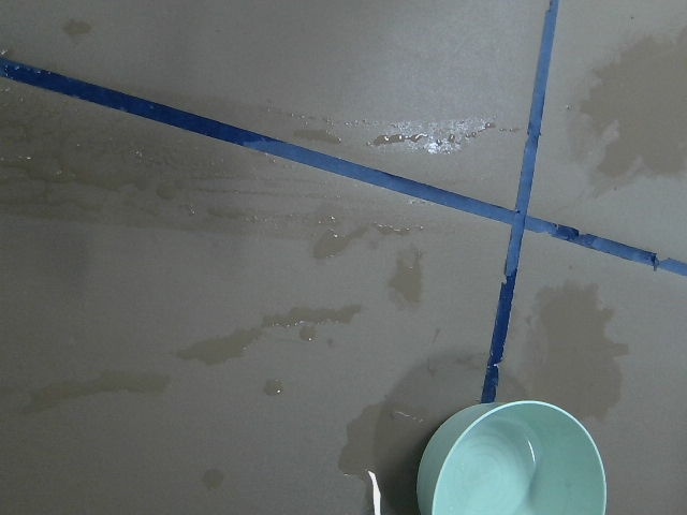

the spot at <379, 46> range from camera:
12.7 inches.
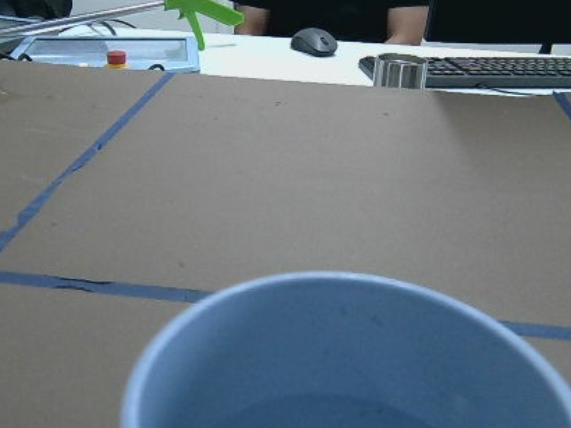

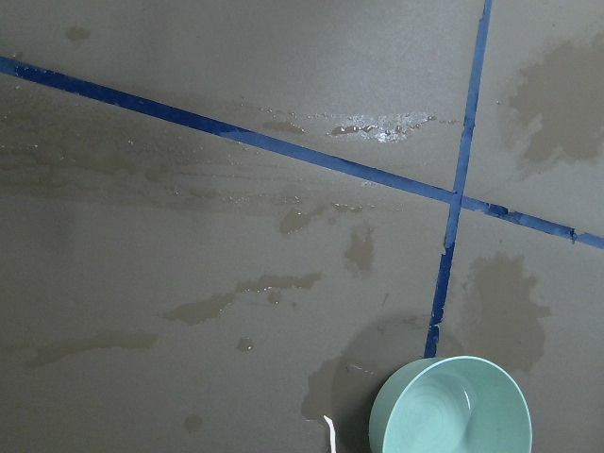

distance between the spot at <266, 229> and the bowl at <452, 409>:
7.8 inches.
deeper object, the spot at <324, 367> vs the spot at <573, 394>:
The spot at <573, 394>.
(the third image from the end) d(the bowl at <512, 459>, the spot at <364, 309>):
5.6 inches.
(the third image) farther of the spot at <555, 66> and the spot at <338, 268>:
The spot at <555, 66>.
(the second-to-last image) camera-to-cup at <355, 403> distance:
6.1 inches.
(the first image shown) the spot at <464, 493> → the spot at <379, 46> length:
11.5 inches.
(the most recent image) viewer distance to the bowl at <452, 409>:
13.3 inches.
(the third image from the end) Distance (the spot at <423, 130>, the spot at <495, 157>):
2.2 inches.
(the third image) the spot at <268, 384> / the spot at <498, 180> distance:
9.8 inches.
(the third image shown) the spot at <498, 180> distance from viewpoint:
14.5 inches.
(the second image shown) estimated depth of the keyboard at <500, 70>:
43.3 inches.
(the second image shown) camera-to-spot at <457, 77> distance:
41.1 inches.
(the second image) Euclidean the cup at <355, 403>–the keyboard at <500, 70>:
41.3 inches.
